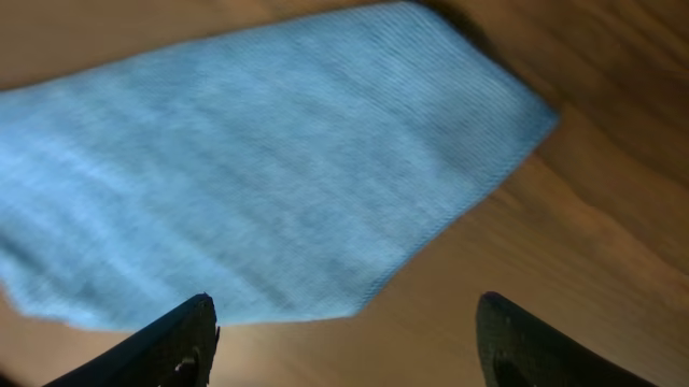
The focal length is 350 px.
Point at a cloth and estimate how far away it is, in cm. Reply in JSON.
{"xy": [240, 167], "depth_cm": 19.1}
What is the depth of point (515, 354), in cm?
7.5
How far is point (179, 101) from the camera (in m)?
0.184
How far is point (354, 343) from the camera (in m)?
0.215
